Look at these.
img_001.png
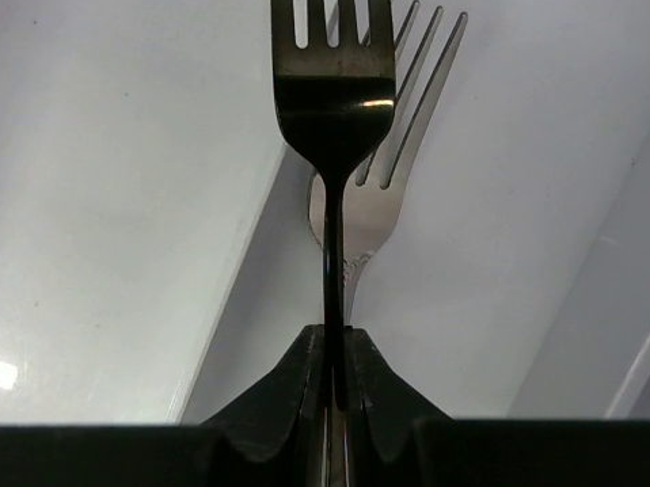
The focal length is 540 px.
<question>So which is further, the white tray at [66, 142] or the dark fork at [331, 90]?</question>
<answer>the white tray</answer>
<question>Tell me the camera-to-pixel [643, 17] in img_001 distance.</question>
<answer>14.8 cm</answer>
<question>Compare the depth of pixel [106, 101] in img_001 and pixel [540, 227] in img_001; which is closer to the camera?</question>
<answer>pixel [106, 101] in img_001</answer>
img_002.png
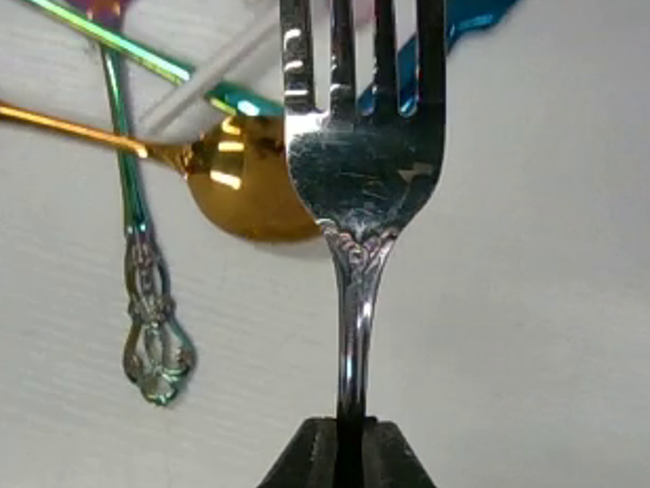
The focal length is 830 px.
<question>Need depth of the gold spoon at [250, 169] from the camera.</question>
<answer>27.0 cm</answer>
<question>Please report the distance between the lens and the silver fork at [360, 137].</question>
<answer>14.2 cm</answer>
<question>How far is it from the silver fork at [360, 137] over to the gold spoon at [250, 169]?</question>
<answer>13.1 cm</answer>
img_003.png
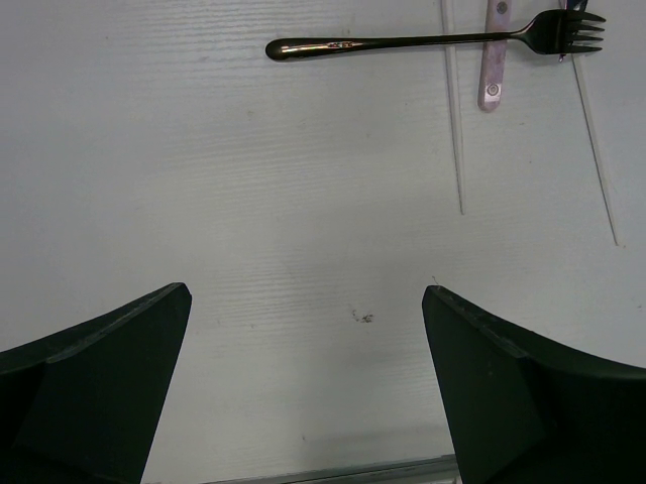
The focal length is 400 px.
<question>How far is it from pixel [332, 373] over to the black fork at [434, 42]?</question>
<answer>23.7 cm</answer>
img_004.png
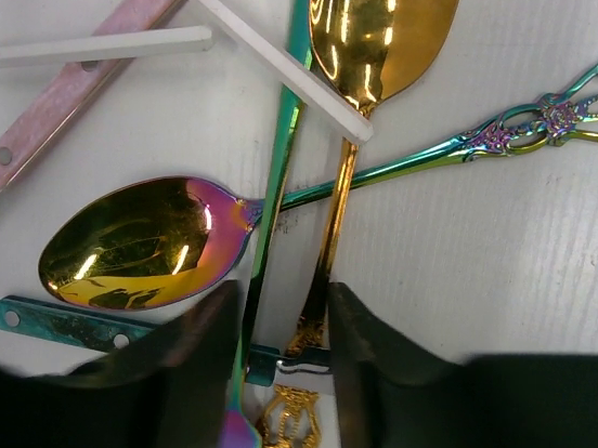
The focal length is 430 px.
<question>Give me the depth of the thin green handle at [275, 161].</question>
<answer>14.3 cm</answer>
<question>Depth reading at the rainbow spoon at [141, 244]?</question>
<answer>13.2 cm</answer>
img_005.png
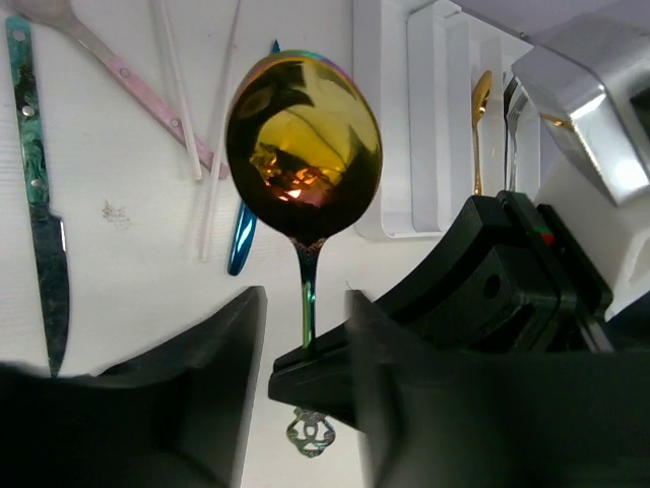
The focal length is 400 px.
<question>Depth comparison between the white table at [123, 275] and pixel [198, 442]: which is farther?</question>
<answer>the white table at [123, 275]</answer>
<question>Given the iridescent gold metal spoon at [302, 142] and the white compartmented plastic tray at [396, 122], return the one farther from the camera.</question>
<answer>the white compartmented plastic tray</answer>
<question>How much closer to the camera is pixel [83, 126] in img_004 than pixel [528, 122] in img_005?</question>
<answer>47.4 cm</answer>
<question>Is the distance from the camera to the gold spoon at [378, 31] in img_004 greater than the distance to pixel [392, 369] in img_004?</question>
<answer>yes</answer>
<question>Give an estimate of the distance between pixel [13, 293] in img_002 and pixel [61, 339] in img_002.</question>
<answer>2.4 cm</answer>
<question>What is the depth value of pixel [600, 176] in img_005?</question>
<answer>10.6 cm</answer>
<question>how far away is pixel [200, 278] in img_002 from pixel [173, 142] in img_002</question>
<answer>4.8 cm</answer>
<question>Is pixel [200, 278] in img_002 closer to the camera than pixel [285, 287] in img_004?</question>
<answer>no</answer>
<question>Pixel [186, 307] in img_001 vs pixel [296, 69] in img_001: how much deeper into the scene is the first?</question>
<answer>3.9 cm</answer>
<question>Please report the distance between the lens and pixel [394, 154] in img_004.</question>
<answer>14.2 cm</answer>
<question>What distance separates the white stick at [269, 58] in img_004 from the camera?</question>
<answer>13.1 cm</answer>
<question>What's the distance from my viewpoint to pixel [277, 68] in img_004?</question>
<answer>13.1 cm</answer>
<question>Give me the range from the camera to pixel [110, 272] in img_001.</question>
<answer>14.6 cm</answer>
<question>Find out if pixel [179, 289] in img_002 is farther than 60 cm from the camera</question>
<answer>no</answer>
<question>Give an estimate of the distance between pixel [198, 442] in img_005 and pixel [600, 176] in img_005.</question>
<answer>11.8 cm</answer>
